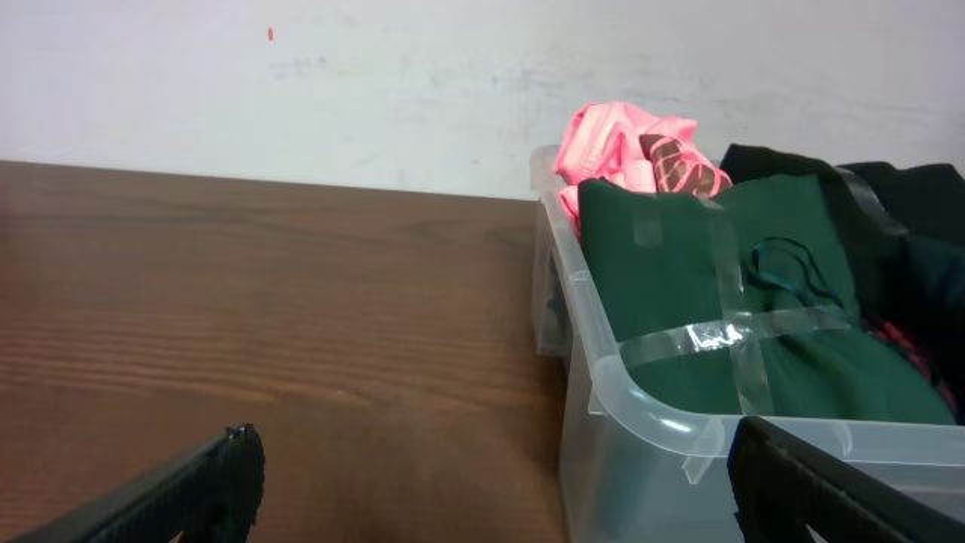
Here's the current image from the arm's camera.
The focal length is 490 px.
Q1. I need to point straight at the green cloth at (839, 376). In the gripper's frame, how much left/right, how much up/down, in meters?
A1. right: 0.142 meters and down: 0.050 meters

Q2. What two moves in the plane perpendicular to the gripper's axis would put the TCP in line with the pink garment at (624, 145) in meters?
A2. right: 0.092 meters and up: 0.006 meters

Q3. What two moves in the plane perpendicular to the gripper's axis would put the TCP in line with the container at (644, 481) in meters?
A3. right: 0.058 meters and down: 0.072 meters

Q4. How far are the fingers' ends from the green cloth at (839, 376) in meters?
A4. 0.173 meters

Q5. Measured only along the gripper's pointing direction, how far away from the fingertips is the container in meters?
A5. 0.054 meters

